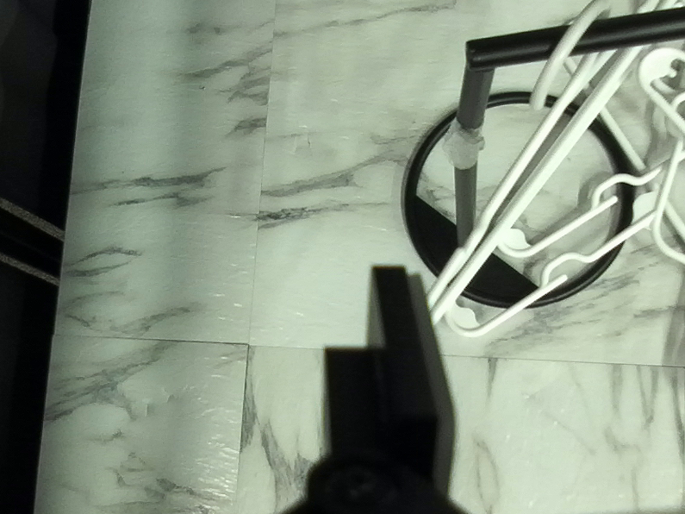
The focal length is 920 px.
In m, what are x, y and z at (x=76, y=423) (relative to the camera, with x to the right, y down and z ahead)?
(-0.201, 0.126, 0.699)

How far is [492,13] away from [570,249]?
0.627 feet

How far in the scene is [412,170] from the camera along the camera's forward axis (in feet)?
2.322

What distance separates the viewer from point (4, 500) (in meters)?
0.840

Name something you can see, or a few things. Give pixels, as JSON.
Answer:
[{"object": "white hanger", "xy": [551, 139]}]

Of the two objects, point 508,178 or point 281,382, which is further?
point 281,382

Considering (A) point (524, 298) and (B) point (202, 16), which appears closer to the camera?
(A) point (524, 298)

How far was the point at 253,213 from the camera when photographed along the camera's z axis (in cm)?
72.1

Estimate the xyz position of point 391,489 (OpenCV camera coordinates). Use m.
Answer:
(0.005, 0.026, 0.106)

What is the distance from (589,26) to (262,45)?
1.467 feet

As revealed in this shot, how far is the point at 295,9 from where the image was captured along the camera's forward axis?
75.7 centimetres

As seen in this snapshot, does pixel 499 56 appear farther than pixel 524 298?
No

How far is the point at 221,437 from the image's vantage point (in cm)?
68.4

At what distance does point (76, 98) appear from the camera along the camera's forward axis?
77.5cm

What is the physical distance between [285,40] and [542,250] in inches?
10.16

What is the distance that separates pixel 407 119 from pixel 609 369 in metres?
0.234

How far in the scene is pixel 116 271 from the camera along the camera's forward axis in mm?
724

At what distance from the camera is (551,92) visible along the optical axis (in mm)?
706
